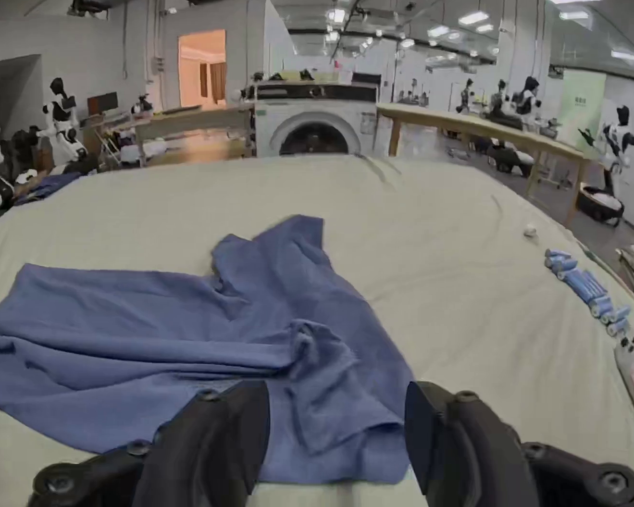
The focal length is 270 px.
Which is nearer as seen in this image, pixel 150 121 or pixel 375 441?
pixel 375 441

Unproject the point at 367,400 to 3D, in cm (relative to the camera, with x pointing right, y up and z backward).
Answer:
(3.8, -11.4, -19.0)

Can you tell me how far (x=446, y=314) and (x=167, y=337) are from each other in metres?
0.315

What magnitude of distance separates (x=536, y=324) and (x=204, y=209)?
605 mm

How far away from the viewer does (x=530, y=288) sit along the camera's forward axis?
33.0 cm

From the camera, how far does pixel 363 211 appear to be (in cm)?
51.8

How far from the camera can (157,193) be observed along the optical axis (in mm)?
630

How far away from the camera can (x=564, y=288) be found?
1.076 ft

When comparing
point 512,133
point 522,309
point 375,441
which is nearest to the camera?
point 375,441

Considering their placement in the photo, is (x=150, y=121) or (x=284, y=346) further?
(x=150, y=121)

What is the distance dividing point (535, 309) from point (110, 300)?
22.43 inches

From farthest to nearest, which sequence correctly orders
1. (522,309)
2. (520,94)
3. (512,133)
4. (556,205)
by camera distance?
(520,94)
(556,205)
(512,133)
(522,309)

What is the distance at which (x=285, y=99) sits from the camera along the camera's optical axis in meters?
1.153

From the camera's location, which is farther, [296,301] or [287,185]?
[287,185]

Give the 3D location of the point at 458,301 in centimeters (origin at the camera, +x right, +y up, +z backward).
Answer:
(17.9, -6.0, -31.2)

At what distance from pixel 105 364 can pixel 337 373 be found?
0.779 feet

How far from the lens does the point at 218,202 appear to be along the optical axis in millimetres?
563

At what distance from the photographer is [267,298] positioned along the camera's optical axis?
0.297 metres

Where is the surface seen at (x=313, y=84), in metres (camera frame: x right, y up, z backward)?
(-0.029, 0.785, -1.122)

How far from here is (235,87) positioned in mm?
5127

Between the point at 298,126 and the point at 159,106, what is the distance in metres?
5.635

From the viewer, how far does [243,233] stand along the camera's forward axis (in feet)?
1.453

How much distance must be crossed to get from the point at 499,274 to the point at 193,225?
0.528m
